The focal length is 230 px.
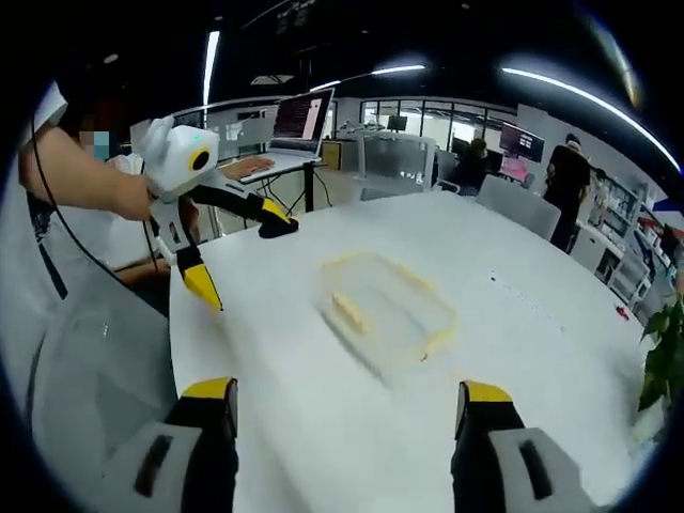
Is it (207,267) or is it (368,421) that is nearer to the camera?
(368,421)

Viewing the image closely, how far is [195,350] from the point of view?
0.843ft

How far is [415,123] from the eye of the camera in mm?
4077

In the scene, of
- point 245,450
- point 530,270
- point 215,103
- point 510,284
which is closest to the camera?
point 245,450

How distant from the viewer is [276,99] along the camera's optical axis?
406.5 centimetres

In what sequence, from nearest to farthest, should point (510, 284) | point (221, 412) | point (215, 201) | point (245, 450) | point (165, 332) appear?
point (221, 412) → point (245, 450) → point (215, 201) → point (165, 332) → point (510, 284)

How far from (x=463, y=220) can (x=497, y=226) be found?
165 millimetres

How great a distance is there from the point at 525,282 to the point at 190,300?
0.710 meters

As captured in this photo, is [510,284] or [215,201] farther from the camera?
[510,284]

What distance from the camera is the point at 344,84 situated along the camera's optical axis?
429.0 cm

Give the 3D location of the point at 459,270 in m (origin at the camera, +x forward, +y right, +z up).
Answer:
(0.434, 0.244, 0.004)

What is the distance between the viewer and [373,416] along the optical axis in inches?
8.20

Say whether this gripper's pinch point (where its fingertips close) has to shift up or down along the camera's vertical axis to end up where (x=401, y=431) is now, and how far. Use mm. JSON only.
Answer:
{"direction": "down", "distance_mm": 114}

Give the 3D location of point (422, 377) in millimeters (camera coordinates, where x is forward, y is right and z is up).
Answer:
(246, 98, -131)

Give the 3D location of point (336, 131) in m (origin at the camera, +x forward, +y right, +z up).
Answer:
(4.866, -0.196, 3.554)

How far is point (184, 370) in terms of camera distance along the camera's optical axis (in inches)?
8.97

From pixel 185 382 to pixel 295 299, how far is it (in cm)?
21.6

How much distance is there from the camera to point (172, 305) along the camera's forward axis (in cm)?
32.1

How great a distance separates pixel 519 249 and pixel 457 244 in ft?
0.822

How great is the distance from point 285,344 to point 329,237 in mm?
303

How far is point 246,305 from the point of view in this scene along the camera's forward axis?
339 mm

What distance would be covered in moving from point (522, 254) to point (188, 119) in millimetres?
6112

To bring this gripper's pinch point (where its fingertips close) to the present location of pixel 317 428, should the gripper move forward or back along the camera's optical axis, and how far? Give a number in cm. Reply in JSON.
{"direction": "forward", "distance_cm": 6.7}

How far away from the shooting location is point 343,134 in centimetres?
470.6

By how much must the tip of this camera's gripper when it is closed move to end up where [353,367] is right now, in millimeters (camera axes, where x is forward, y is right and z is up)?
(133, 0, -61)

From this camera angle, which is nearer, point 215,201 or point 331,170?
point 215,201

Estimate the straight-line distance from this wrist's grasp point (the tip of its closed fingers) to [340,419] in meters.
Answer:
0.129
